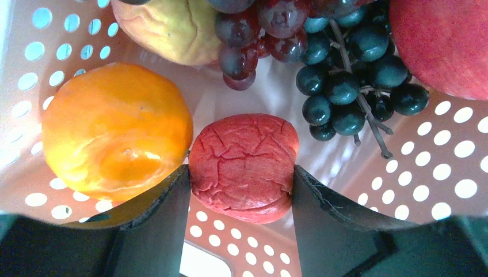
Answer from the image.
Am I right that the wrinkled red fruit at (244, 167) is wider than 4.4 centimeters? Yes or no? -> Yes.
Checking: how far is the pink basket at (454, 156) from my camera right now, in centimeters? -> 12.4 centimeters.
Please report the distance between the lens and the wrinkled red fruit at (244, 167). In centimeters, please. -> 12.4 centimeters.
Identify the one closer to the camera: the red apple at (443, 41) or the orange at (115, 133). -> The red apple.
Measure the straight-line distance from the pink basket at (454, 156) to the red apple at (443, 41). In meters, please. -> 0.064 meters.
